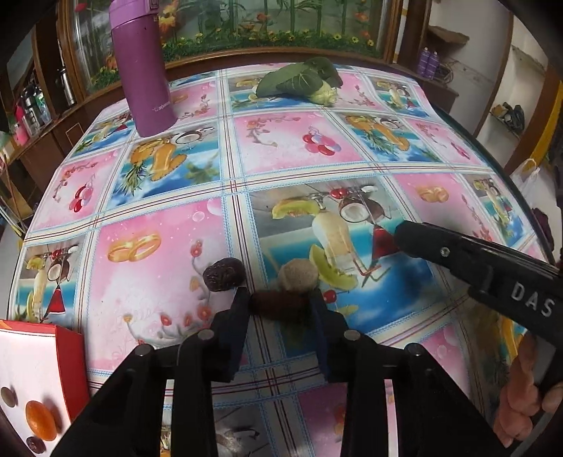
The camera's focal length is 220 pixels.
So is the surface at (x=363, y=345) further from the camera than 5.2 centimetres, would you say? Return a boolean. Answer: true
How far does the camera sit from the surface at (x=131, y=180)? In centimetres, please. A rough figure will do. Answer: It's 19 centimetres away.
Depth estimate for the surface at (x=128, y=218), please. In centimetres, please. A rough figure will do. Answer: It's about 16 centimetres away.
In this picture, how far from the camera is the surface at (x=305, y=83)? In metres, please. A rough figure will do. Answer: Its depth is about 0.26 metres.
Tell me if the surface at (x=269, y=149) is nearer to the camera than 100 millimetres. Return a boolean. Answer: false
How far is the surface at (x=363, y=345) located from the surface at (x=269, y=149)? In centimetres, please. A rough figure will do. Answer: The distance is about 20 centimetres.
